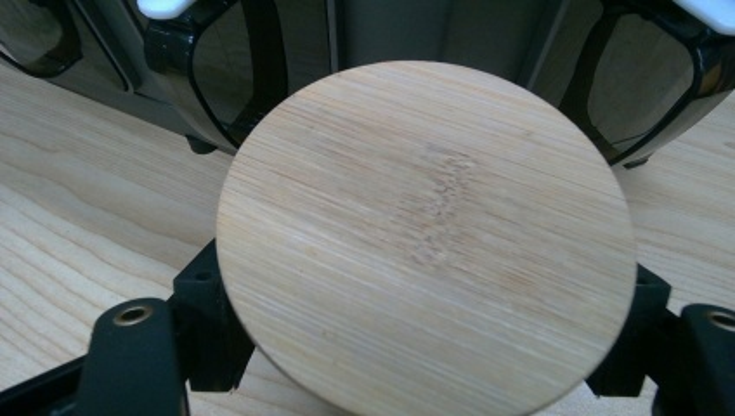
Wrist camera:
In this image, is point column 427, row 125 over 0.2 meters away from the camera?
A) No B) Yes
A)
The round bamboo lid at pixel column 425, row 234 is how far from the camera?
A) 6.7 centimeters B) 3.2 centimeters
A)
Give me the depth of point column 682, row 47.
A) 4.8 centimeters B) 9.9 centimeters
B)
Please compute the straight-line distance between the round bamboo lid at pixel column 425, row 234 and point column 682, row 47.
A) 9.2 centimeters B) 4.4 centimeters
A)
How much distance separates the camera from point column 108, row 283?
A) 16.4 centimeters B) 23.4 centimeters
A)
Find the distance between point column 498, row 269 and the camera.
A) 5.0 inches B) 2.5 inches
B)
